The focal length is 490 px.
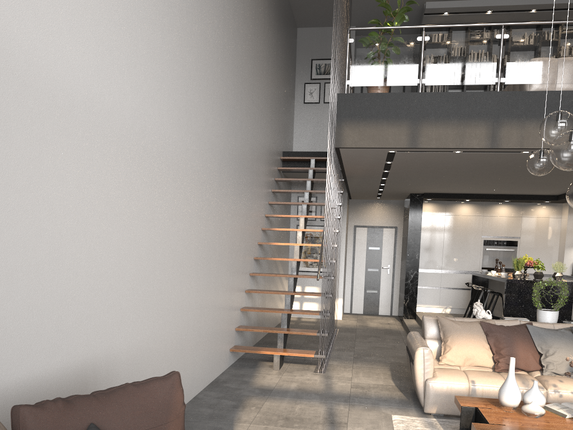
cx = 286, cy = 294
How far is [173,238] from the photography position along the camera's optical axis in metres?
4.07

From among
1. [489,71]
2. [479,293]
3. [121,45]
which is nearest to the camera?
[121,45]

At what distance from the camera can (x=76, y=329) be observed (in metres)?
2.75

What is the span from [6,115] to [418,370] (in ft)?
12.1

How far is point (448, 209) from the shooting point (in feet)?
32.8

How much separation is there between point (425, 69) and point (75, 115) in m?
4.20

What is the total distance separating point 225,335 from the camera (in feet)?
19.1

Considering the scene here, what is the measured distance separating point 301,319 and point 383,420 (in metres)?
5.91

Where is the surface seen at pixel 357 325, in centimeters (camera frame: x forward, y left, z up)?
(976, -141, -60)

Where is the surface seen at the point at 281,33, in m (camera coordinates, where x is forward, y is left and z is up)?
(8.31, 0.09, 4.43)

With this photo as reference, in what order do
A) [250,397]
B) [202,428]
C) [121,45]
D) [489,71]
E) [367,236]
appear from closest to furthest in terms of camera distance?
[121,45], [202,428], [250,397], [489,71], [367,236]

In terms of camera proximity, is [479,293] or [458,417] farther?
[479,293]

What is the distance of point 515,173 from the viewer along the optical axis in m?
6.93

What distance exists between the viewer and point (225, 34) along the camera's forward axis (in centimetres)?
520

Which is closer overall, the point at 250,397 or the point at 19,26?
the point at 19,26

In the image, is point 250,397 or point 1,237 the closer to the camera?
point 1,237

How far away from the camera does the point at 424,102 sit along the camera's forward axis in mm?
5418

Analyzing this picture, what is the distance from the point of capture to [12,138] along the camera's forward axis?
217 cm

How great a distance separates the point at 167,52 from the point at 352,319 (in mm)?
7468

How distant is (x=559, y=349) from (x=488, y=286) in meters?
4.61

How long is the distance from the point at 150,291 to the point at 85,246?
3.03ft

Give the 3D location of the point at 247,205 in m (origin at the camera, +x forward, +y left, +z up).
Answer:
(6.53, 0.53, 1.19)

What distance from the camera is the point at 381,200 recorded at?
11219 millimetres
